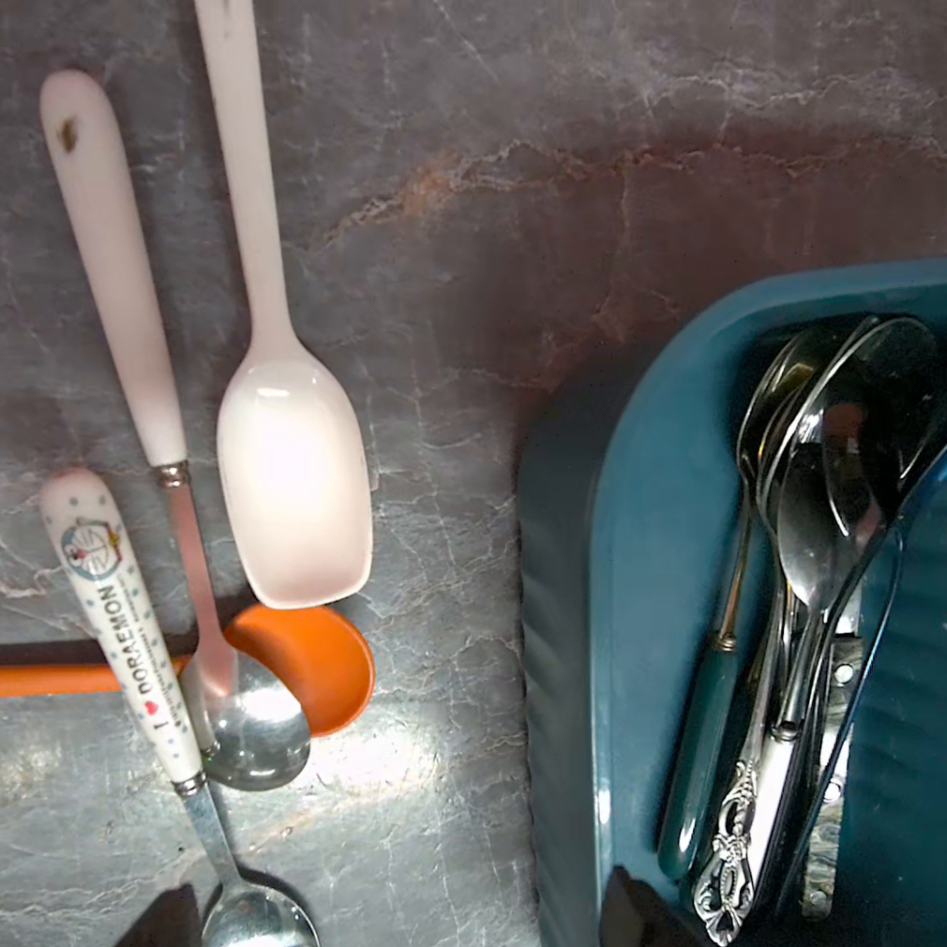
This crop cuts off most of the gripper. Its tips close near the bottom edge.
[INFO] left-right and up-down from the tool axis to the Doraemon spoon at (x=135, y=623): left: 65 mm / up: 6 mm
[INFO] the Doraemon spoon at (x=135, y=623) approach-axis distance ahead of gripper: 68 mm
